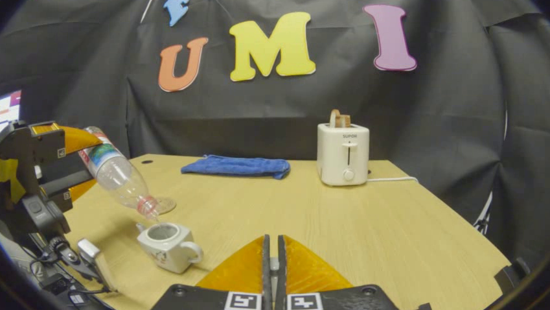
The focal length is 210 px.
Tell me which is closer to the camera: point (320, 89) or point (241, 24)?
point (320, 89)

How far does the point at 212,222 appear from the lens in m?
0.354

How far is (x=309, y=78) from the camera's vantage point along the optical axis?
2.239ft

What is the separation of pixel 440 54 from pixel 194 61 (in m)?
1.054

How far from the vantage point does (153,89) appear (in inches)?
37.01

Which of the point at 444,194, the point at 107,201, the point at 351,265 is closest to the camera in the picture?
the point at 351,265

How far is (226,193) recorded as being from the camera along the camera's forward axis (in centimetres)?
49.7

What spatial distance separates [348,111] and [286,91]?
0.790ft

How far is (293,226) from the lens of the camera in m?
0.341

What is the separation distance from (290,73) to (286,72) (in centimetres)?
1.6

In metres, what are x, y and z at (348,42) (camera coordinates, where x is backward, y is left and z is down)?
(-0.590, -0.259, -0.444)

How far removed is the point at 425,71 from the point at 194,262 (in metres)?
0.834

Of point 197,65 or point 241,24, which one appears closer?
point 241,24

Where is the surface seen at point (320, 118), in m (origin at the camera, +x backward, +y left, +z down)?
(-0.701, -0.161, -0.145)

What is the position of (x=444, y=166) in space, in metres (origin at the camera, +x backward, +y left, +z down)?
(-0.559, -0.607, 0.054)

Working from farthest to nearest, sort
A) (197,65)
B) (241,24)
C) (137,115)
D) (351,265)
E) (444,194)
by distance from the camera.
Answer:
(137,115) > (197,65) > (241,24) > (444,194) > (351,265)

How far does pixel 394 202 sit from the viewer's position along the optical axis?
38.8 cm

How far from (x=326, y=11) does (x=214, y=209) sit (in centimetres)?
84.0

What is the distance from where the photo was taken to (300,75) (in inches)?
27.32

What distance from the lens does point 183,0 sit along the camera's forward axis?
836 millimetres

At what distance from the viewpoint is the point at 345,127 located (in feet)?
1.823

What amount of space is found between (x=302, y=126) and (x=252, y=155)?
0.787 ft

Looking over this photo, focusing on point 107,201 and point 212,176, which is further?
point 212,176
